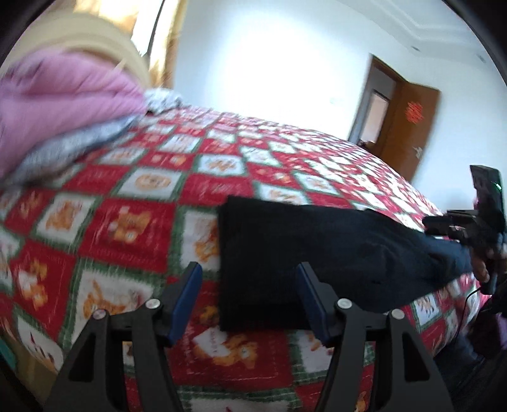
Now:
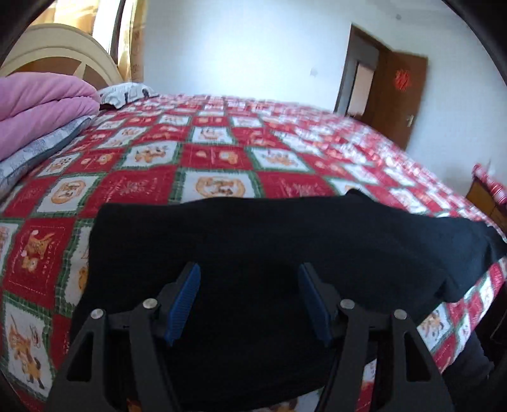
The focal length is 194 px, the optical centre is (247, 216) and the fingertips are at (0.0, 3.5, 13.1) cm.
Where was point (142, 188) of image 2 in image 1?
[230, 190]
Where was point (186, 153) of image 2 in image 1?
[251, 169]
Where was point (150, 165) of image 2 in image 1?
[225, 173]
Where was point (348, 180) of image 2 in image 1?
[365, 204]
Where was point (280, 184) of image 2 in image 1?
[322, 202]
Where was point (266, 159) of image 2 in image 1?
[308, 183]
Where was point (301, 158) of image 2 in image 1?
[331, 184]
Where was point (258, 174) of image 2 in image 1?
[307, 193]
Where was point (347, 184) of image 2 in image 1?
[364, 207]
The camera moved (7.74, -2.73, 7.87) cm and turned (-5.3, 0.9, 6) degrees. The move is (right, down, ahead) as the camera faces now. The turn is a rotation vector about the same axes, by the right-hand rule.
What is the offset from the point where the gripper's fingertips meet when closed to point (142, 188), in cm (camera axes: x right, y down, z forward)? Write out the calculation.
Match in image 1: (230, 190)
Lens distortion: too large to triangulate
Estimated depth ≈ 18.1 cm
Right of the camera ≈ -11.1 cm
Down from the camera ≈ -3.0 cm
From the fingertips = (right, down, depth) - fingertips = (-11.1, -3.0, 18.1) - (0.0, 3.5, 13.1) = (-11.1, -6.5, 5.0) cm
Between the fingers? no
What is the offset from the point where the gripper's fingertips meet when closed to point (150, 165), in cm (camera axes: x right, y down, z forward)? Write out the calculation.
Match in image 1: (225, 173)
Lens distortion: too large to triangulate
Estimated depth ≈ 22.0 cm
Right of the camera ≈ -12.5 cm
Down from the camera ≈ -6.5 cm
From the fingertips = (right, down, depth) - fingertips = (-12.5, -6.5, 22.0) - (0.0, 3.5, 13.1) = (-12.5, -10.0, 8.9) cm
Between the fingers? no
